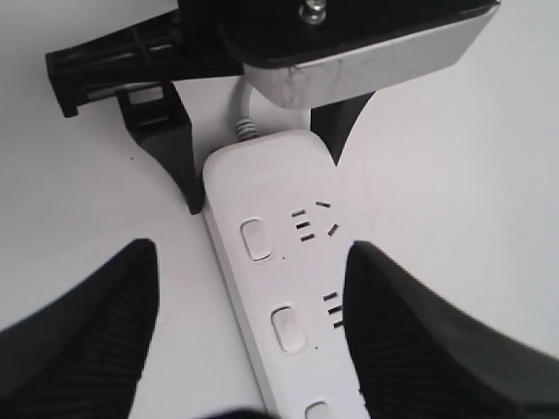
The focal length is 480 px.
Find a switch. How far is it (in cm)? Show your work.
Pixel: (288, 328)
Opposite edges: (277, 334), (299, 325)
Size in the image = sqrt((299 - 277)**2 + (334 - 325)**2) = 24 px
Real size ~ 1.1 cm
Depth = focal length * real size / size in the image = 480 * 1.1 / 24 = 22.0 cm
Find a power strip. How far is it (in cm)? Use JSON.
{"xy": [266, 186], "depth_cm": 23.8}
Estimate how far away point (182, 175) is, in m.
0.218
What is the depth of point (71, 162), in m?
0.250
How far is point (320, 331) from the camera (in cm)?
22.0
